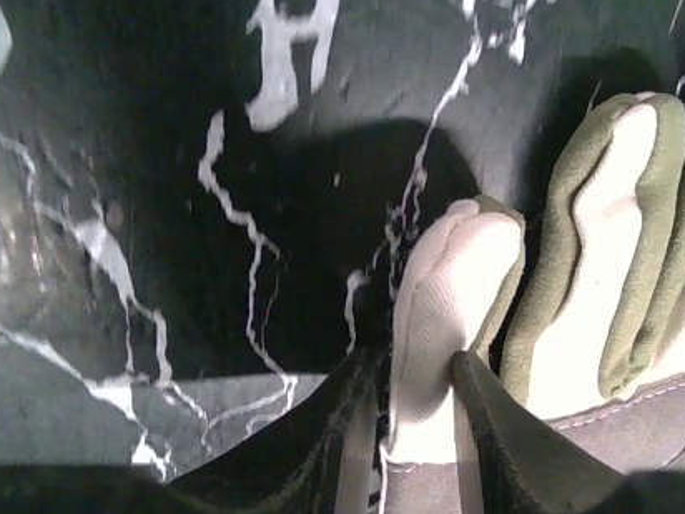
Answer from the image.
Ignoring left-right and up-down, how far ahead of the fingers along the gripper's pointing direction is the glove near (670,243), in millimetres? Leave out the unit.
22
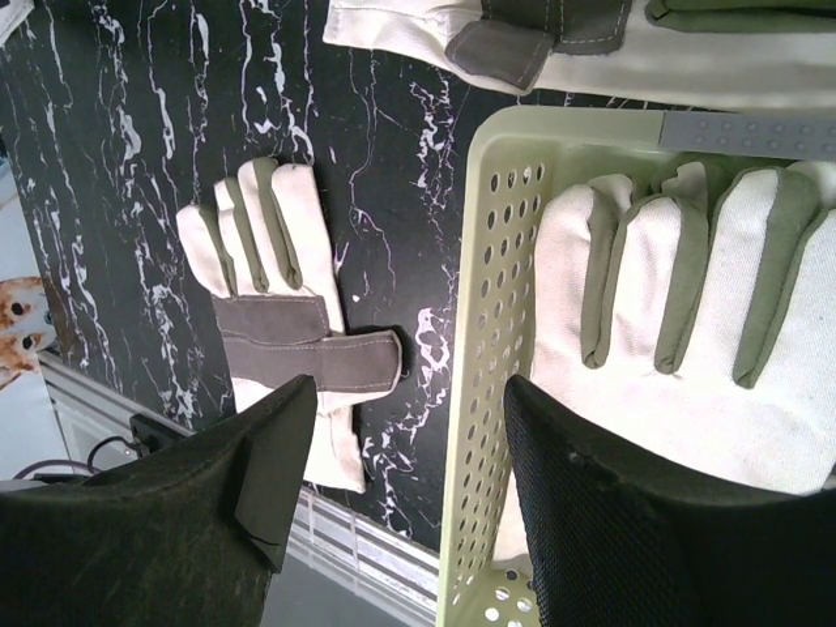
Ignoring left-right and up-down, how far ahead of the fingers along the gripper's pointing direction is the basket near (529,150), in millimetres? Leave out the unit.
111
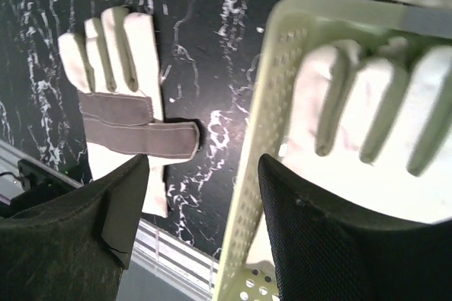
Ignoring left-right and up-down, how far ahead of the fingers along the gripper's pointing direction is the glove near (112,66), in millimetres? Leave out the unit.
189
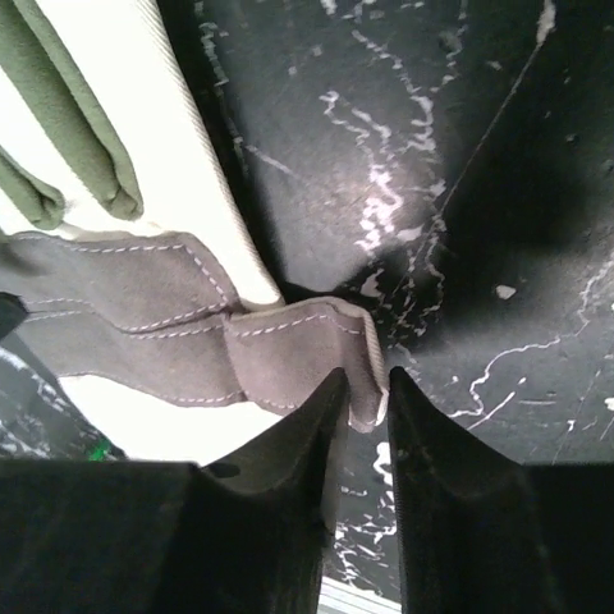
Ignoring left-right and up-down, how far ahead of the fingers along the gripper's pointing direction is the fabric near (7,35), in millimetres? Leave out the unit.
30
